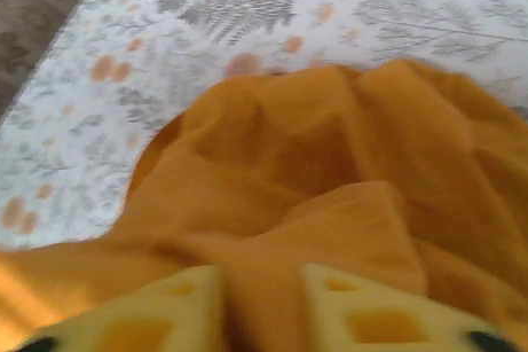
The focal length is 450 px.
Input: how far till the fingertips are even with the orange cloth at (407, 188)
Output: 161 millimeters
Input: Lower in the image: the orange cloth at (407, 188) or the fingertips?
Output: the fingertips
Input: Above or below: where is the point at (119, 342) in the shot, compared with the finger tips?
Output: below
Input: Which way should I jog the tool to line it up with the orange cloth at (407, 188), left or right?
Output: right
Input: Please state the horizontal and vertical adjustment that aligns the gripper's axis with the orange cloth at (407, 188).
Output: 95 millimeters right and 87 millimeters down
